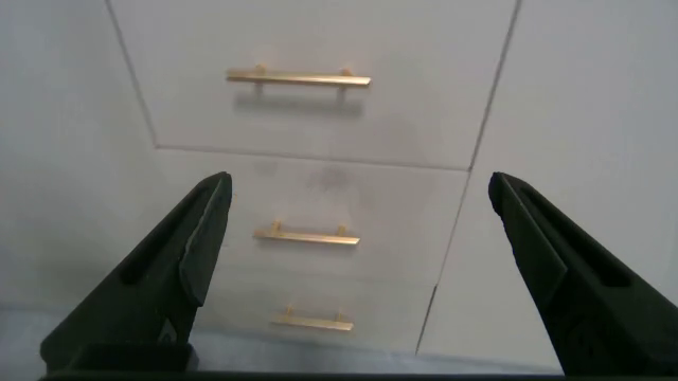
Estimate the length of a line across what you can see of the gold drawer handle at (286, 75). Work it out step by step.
True size ≈ 14.5 cm
Edge pixels: (227, 73), (370, 79)
Apparent size = √((370 - 227)² + (79 - 73)²) = 143 px
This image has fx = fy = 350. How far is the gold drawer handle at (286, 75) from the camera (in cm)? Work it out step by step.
Distance = focal length × true size / apparent size = 350 × 14.5 / 143 = 35.5 cm
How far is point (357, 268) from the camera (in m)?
0.55
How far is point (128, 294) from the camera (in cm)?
7.5
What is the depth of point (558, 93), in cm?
33.6
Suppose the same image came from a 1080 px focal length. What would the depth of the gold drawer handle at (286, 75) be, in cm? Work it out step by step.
Distance = focal length × true size / apparent size = 1080 × 14.5 / 143 = 109.5 cm
